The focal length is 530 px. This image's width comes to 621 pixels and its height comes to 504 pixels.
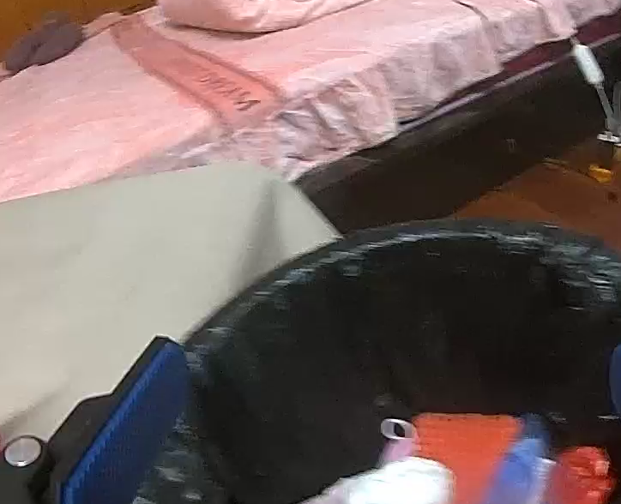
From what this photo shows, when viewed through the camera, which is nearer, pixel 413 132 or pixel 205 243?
pixel 205 243

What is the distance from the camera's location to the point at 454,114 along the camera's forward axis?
1.084 meters

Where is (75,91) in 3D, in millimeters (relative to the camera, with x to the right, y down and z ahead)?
(-615, -388, 1209)

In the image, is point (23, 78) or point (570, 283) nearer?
point (570, 283)

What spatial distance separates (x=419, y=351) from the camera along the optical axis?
1.247 ft

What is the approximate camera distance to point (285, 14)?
112.8cm

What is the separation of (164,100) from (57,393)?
0.738m

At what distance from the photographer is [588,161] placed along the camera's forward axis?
122.7 centimetres

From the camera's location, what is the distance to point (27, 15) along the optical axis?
2669mm

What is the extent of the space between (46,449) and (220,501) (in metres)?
0.218

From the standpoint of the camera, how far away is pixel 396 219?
1.124 metres

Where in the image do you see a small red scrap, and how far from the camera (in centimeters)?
[587, 474], 29.5 centimeters

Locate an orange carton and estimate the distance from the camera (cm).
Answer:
[473, 489], 29.7 cm

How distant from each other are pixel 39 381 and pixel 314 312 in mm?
225

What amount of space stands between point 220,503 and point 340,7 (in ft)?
3.835

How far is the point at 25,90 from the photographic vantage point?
141.5 centimetres

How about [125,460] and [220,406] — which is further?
[220,406]

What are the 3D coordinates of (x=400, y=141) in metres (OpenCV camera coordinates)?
(0.181, -0.224, 1.044)

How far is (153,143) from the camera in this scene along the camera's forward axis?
2.785ft
